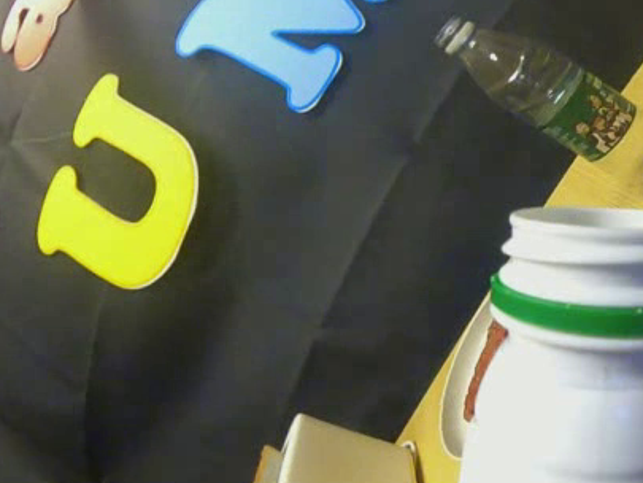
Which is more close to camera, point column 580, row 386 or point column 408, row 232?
Point column 580, row 386.

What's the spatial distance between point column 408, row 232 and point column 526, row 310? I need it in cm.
Approx. 61.8 centimeters.

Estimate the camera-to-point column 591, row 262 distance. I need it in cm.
Approx. 6.9 centimeters.

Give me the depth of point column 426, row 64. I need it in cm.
Approx. 64.5 centimeters.

